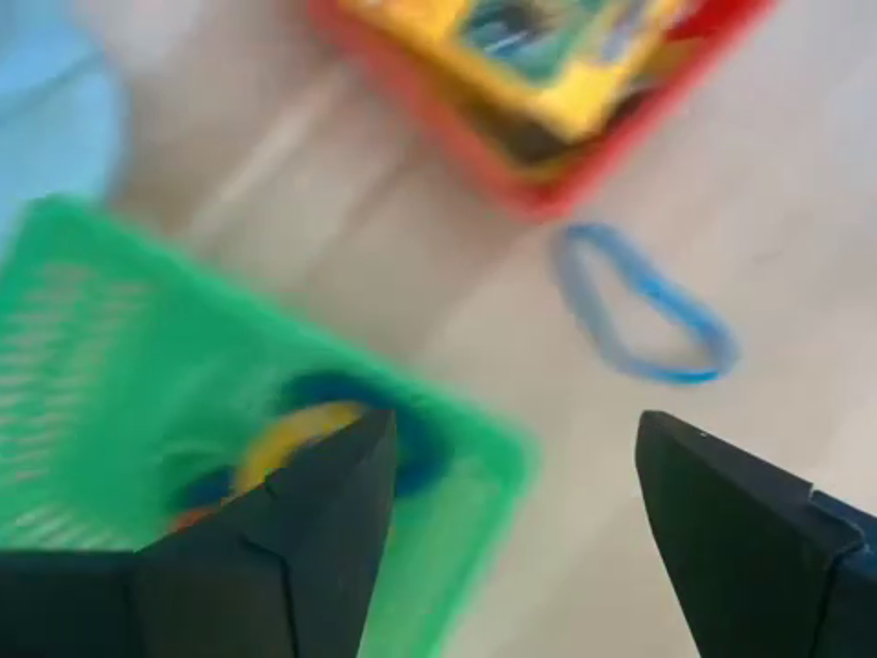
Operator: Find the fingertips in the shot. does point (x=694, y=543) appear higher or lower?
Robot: lower
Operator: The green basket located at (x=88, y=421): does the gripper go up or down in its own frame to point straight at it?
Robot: down
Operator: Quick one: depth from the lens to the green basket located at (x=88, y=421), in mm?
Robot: 205 mm
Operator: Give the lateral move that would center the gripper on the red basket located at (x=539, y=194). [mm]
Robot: 12 mm to the right
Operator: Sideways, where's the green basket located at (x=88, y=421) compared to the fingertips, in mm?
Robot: 140 mm to the left
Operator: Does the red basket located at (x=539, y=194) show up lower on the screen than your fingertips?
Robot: no
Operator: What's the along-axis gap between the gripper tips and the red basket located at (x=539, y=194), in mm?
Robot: 70 mm
